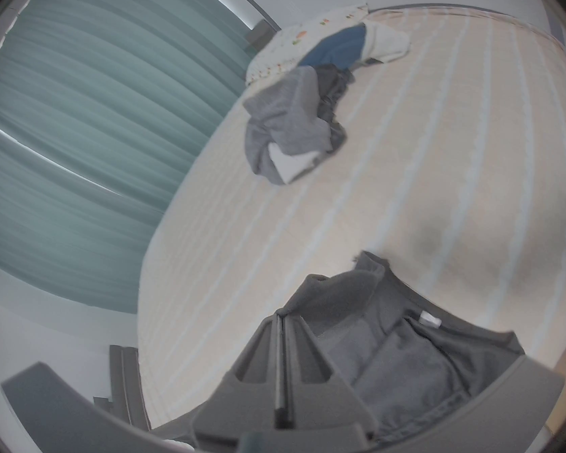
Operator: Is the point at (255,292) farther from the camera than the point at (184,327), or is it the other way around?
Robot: point at (184,327)
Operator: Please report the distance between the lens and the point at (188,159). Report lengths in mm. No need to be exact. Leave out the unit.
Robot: 1282
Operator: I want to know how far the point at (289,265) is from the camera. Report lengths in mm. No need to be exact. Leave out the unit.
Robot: 279
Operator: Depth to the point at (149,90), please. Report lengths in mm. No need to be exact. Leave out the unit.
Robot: 841
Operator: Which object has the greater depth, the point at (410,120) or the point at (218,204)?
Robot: point at (218,204)
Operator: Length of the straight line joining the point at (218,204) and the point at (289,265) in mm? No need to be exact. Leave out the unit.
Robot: 364
